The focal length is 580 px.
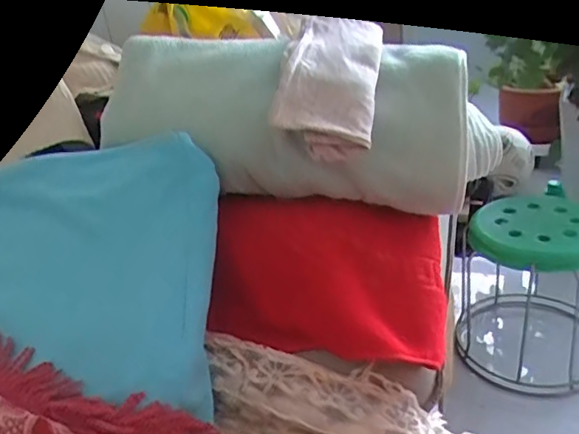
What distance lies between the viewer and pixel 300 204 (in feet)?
1.74

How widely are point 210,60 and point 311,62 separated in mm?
113

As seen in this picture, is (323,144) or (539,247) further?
(539,247)

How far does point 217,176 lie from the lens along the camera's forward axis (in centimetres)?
52.6

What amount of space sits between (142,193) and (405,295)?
24.0cm

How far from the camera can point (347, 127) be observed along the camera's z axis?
499mm

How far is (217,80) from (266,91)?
0.218 feet

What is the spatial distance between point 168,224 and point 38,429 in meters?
0.19

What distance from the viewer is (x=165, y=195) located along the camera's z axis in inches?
19.43

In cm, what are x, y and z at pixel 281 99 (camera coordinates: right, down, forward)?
(-0.8, -10.4, 51.4)

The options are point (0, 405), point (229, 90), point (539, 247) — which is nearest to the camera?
point (0, 405)

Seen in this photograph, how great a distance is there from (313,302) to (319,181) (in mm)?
114

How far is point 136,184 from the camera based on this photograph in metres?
0.50

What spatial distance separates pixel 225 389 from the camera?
0.50 metres

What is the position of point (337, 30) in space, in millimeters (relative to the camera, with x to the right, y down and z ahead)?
(52, -199, 619)

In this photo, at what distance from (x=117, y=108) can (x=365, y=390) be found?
1.172 feet

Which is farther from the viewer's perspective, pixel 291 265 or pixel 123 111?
pixel 123 111

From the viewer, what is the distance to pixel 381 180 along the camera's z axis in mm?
533

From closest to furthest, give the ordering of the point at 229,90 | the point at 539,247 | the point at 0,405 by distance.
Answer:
the point at 0,405 < the point at 229,90 < the point at 539,247

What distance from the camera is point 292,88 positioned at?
1.685ft

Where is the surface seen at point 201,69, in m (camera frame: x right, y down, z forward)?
(-0.088, -0.149, 0.583)

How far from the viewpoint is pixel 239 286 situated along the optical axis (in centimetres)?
52.0

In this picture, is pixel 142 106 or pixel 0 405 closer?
pixel 0 405
